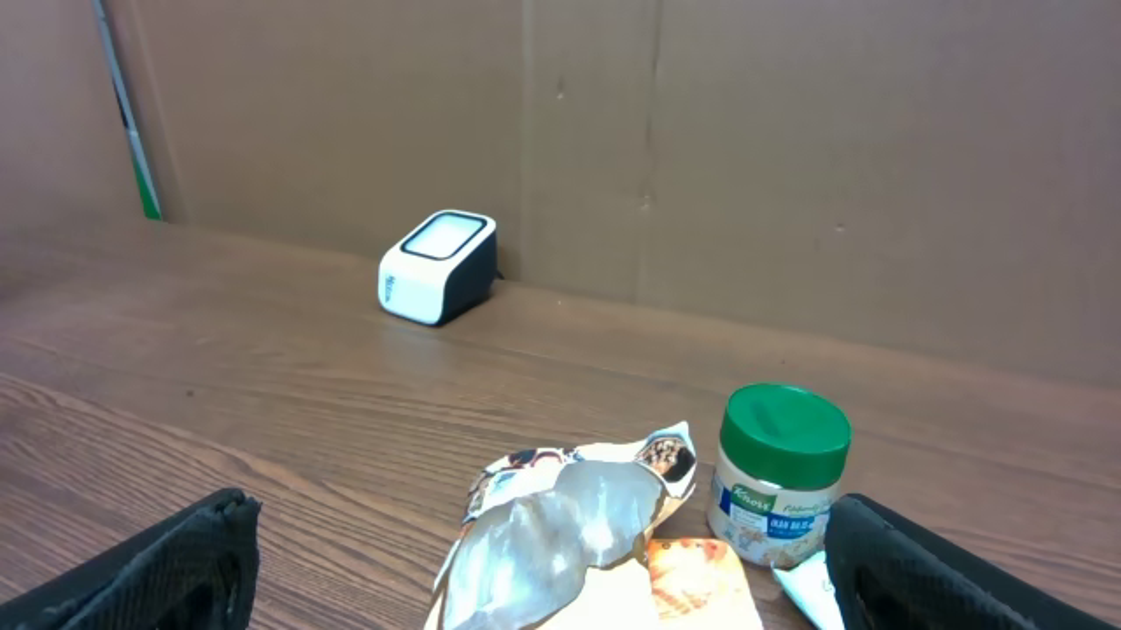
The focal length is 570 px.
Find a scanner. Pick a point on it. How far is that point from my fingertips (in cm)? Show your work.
Where the fingertips would meet: at (554, 521), depth ≈ 9.5 cm
Scanner: at (440, 268), depth ≈ 56.8 cm
Ahead = object depth − fingertip depth = 56.8 − 9.5 = 47.3 cm
Right of the fingertips ≈ -11.5 cm
Down from the fingertips ≈ -7.9 cm
Total distance = √(ahead² + right² + down²) = √(47.3² + (-11.5)² + (-7.9)²) = 49.3 cm
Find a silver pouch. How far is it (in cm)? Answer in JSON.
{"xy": [578, 527], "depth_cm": 28.6}
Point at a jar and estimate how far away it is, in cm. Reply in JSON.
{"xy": [783, 462], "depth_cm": 28.5}
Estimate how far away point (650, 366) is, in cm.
52.1
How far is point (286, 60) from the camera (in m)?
0.747
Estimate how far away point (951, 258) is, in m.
0.518
